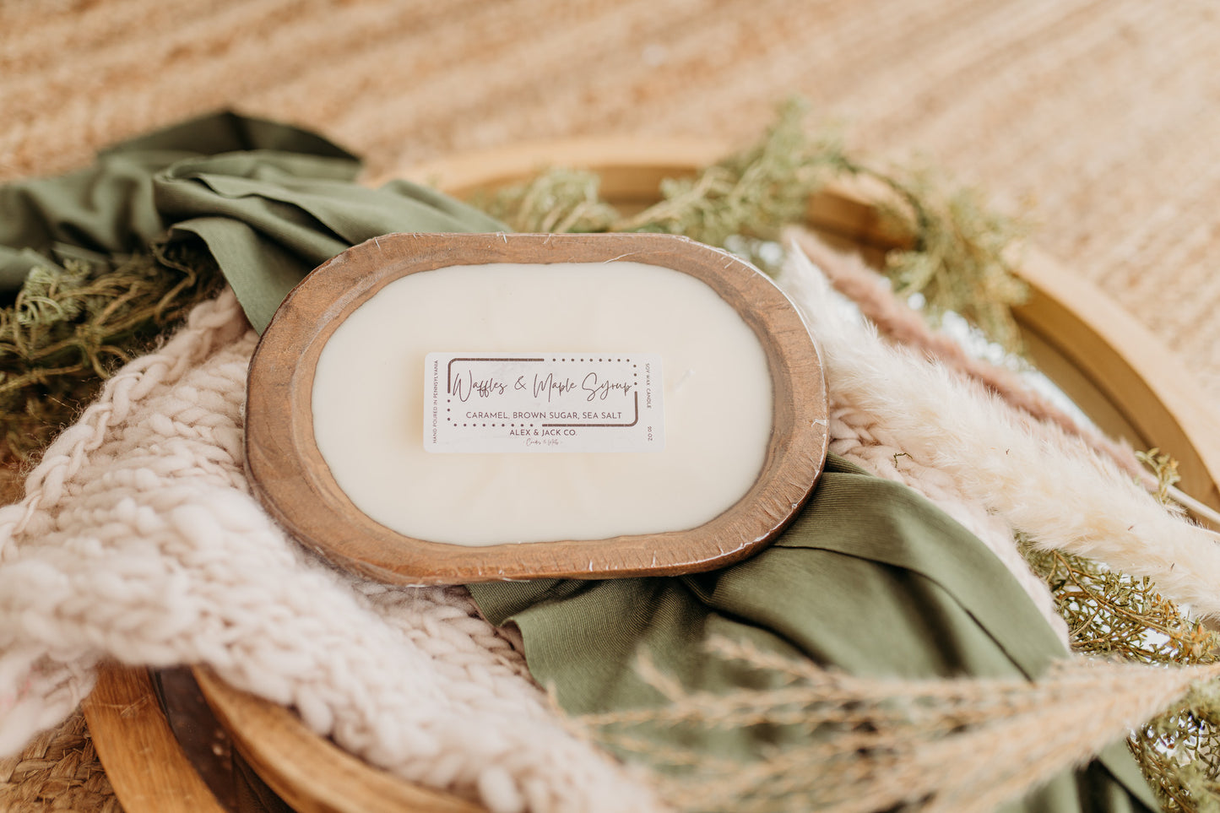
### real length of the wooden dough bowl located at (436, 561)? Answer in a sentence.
It comes to about 242 mm.

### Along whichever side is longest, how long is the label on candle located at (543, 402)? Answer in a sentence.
That's around 101 mm.

